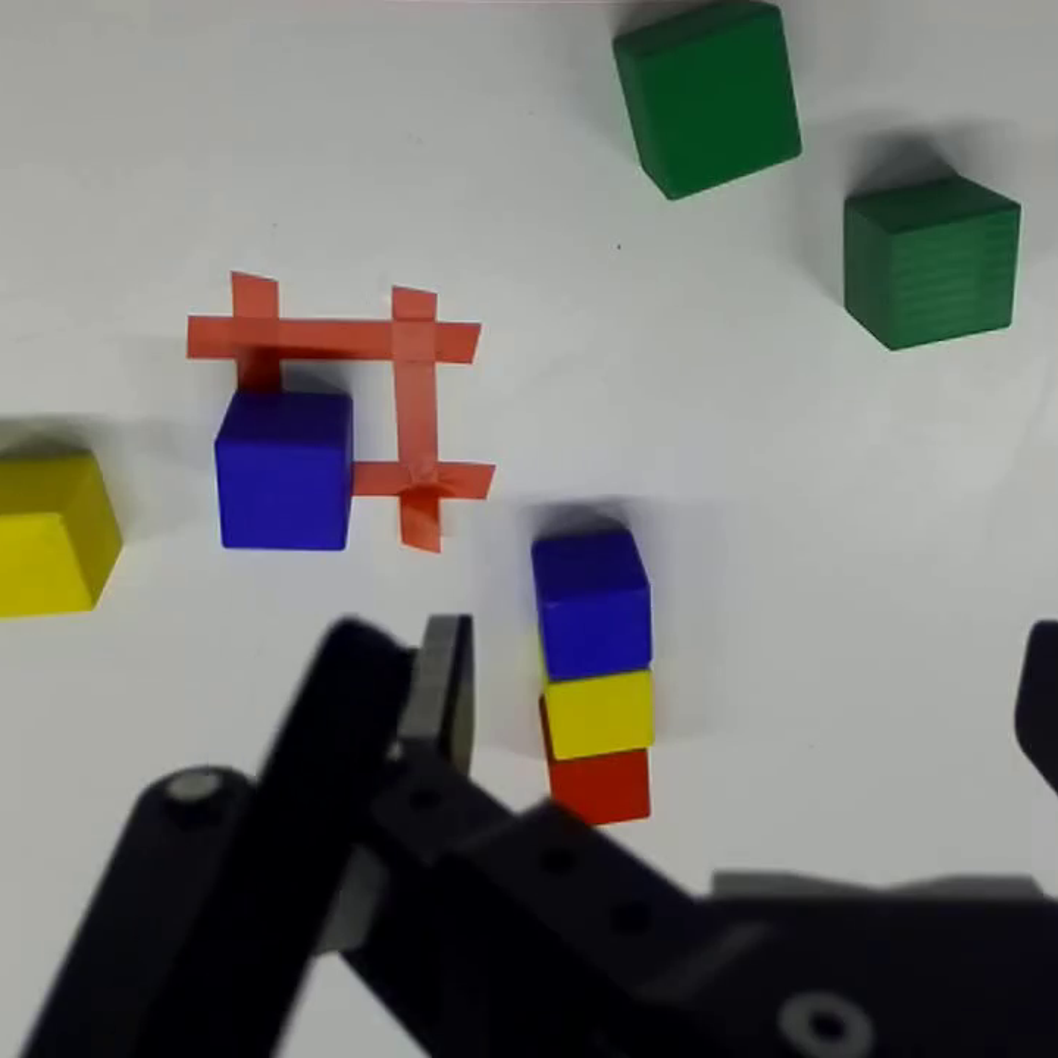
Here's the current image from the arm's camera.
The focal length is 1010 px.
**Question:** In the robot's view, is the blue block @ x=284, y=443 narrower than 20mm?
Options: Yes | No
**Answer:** No

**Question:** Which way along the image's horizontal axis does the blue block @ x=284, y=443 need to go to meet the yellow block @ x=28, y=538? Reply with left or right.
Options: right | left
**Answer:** left

